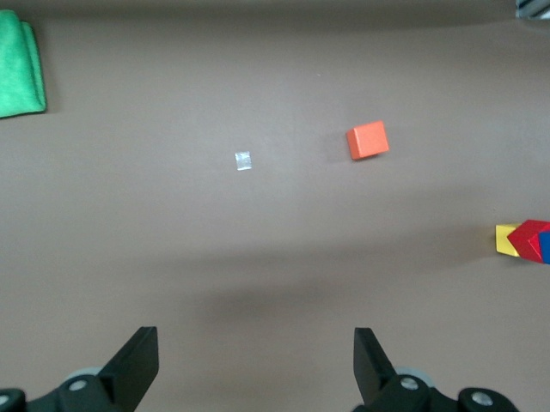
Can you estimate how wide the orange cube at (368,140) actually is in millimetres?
62
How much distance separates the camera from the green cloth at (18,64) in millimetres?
536
